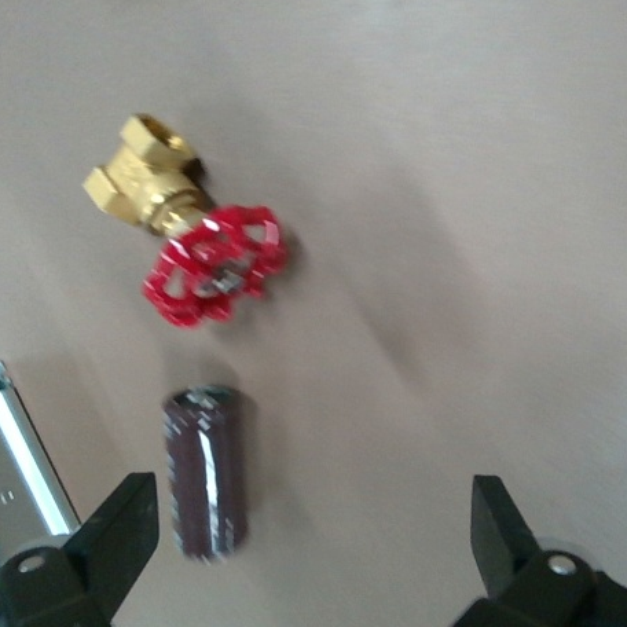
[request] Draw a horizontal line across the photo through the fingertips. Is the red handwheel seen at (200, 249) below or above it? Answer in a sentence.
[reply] The red handwheel seen at (200, 249) appears above the fingertips in the photo.
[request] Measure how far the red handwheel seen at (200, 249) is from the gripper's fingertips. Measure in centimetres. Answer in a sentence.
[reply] The red handwheel seen at (200, 249) is located 9 centimetres from the end effector's fingertips.
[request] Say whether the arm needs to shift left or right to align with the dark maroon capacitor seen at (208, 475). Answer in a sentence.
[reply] Measured against the claw, the dark maroon capacitor seen at (208, 475) lies left.
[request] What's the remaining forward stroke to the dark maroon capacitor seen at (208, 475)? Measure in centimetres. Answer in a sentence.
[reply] Measured along the approach axis, the fingertips are short of the dark maroon capacitor seen at (208, 475) by 4 centimetres.
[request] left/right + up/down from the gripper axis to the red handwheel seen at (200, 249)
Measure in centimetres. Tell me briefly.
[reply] Move the gripper 3 centimetres left and 8 centimetres up.
